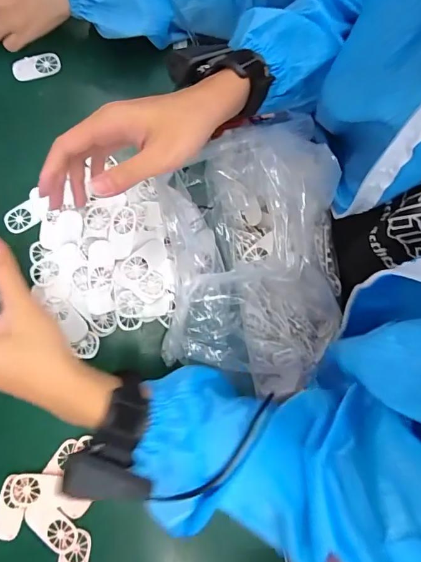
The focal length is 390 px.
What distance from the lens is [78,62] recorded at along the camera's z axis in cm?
44.2

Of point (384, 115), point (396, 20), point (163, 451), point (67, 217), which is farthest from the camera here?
point (67, 217)

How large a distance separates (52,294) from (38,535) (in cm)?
23.6

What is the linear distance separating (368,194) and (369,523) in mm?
230

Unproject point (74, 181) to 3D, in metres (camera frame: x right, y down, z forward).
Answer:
(-0.126, -0.092, 0.334)

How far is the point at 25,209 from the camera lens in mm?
422

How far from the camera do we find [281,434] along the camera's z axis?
0.36 metres

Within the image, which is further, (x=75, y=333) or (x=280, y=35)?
(x=75, y=333)

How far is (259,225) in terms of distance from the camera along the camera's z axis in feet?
1.54

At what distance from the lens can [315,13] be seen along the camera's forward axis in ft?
1.15

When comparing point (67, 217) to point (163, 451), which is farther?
point (67, 217)

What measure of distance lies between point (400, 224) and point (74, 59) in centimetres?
41.0

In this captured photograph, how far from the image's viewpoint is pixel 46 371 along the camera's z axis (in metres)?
0.30

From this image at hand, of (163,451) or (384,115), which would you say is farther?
(163,451)

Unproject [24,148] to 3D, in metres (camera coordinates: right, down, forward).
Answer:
(-0.226, -0.160, 0.423)

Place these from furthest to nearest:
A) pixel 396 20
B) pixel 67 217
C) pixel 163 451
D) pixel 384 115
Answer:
1. pixel 67 217
2. pixel 163 451
3. pixel 384 115
4. pixel 396 20

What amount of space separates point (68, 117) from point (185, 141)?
220 millimetres

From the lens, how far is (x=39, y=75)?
0.43 m

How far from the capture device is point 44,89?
0.43 m

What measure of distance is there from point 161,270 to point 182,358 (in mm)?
93

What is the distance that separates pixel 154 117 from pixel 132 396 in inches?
8.71

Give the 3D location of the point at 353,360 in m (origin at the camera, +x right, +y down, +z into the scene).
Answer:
(0.101, 0.053, 0.332)

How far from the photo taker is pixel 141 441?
0.33m
